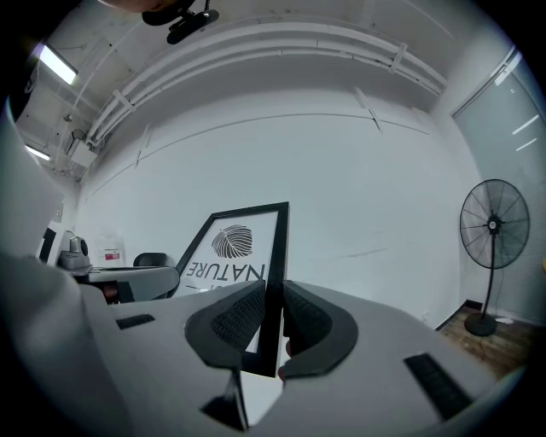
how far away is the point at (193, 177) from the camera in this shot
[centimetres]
85 cm.

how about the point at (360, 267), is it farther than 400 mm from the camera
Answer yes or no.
yes

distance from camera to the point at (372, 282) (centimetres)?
Looks like 63 cm.

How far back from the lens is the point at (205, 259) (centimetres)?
About 15 cm.

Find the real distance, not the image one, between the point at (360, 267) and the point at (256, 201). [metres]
approx 0.75 m

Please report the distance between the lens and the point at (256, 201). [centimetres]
Somewhere near 78 cm.

